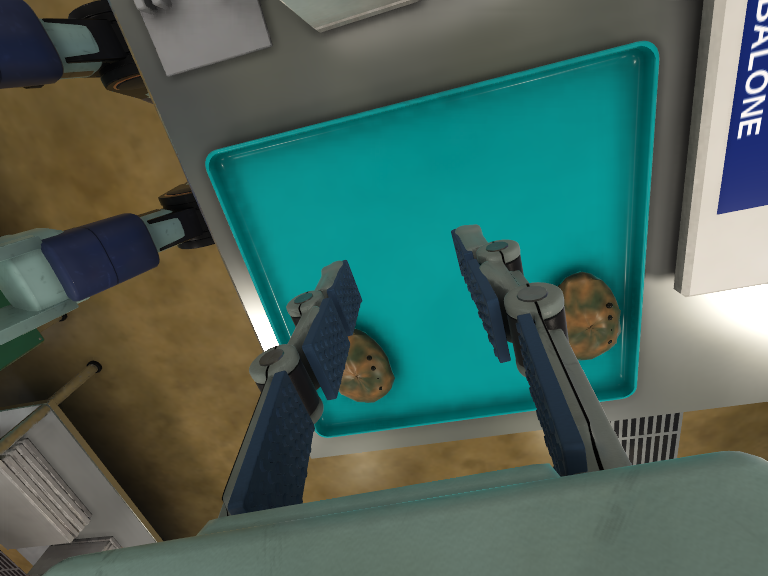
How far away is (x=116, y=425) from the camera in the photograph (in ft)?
5.13

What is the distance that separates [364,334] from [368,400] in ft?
0.22

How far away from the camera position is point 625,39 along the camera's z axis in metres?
0.23

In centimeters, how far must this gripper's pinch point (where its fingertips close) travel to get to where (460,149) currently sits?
13.8

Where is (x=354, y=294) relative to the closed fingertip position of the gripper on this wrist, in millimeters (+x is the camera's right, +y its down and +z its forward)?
(-24, 5, 17)

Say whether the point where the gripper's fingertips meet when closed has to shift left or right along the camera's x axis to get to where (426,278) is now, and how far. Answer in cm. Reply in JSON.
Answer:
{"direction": "right", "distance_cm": 2.5}

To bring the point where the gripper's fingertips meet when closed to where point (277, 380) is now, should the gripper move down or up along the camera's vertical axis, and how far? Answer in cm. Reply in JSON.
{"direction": "down", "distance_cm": 2.8}

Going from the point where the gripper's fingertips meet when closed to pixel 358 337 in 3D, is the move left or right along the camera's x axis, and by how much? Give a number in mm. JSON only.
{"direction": "left", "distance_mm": 30}

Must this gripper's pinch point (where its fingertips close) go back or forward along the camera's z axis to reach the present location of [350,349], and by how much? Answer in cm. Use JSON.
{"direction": "forward", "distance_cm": 14.1}

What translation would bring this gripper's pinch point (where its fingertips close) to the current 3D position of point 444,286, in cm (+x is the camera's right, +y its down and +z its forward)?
(4.0, 0.0, 13.7)

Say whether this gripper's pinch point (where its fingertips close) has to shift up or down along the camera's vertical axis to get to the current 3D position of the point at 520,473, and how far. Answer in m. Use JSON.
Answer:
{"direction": "down", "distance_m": 0.026}

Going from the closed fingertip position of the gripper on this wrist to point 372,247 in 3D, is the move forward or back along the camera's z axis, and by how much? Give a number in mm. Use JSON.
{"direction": "forward", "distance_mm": 125}

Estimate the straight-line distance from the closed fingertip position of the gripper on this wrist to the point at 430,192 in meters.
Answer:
0.13

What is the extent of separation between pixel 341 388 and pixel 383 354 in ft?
0.16

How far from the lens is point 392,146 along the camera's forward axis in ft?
0.86

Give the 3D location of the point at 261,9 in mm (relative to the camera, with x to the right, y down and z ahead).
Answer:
(-75, -171, 233)

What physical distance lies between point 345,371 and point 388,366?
0.04 m

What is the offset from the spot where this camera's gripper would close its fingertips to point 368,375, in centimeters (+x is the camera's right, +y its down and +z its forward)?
(-2.2, 7.5, 14.7)

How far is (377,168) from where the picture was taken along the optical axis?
0.27 meters

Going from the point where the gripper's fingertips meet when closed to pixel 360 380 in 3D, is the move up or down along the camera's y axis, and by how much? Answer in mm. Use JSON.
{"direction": "down", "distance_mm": 80}
